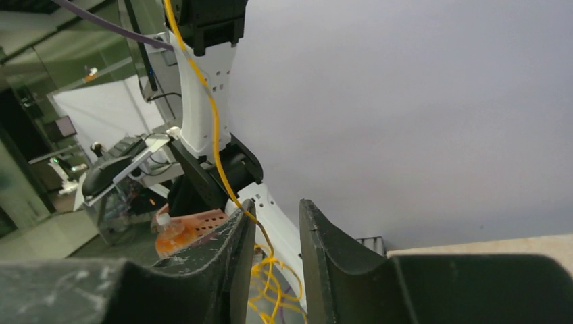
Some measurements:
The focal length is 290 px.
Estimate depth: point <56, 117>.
I'd estimate 3270 millimetres.
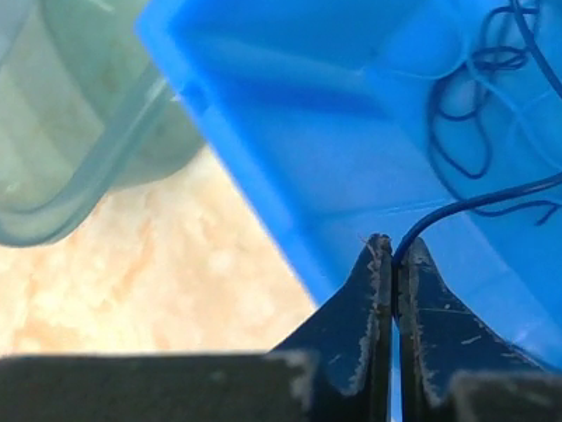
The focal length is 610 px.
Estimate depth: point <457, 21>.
I'd estimate 237 millimetres.
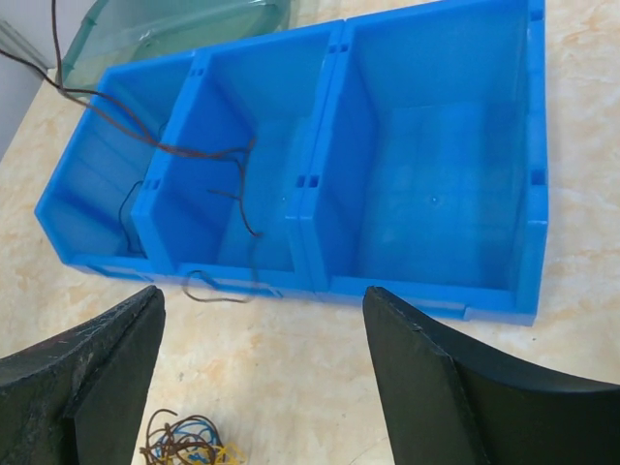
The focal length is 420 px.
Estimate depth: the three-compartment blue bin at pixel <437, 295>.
I'd estimate 299 millimetres.
